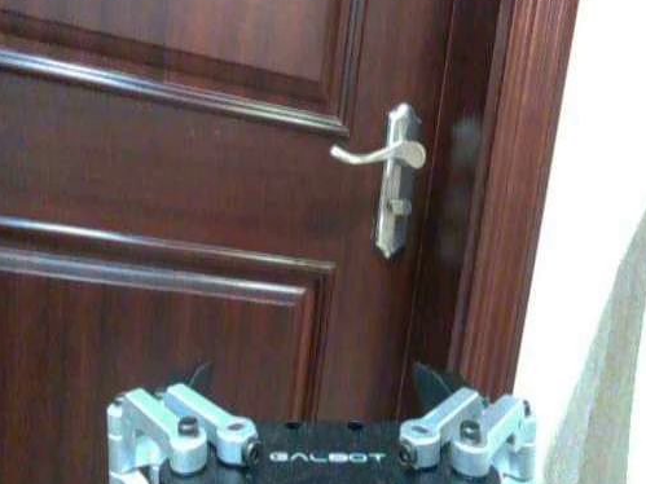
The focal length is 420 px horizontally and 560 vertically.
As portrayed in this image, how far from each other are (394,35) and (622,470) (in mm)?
526

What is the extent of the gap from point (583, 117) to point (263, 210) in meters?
0.39

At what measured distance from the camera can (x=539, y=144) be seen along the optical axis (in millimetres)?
481

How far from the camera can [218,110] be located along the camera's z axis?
517mm

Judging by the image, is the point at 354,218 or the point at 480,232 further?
the point at 354,218

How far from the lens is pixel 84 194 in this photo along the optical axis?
493mm

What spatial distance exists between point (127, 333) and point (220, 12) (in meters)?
0.33

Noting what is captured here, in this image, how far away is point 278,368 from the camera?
58.5 cm

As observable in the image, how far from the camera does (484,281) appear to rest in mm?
495

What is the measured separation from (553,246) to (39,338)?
634 mm

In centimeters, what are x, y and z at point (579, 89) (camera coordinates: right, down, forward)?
(29.5, -13.2, 50.5)

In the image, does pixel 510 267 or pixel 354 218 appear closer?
pixel 510 267

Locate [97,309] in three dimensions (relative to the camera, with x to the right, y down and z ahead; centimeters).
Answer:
(-28.7, 6.5, 51.6)

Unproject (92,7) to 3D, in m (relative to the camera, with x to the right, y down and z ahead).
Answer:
(-0.268, -0.205, 0.467)

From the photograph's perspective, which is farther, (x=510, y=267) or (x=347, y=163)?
(x=347, y=163)

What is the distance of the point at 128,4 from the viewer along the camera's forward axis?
477mm

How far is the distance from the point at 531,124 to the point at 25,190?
0.59 metres

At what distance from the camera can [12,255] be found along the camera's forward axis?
1.582 ft

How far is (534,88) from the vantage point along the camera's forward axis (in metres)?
0.48

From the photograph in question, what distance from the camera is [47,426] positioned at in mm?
521

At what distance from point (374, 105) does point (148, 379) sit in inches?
16.01
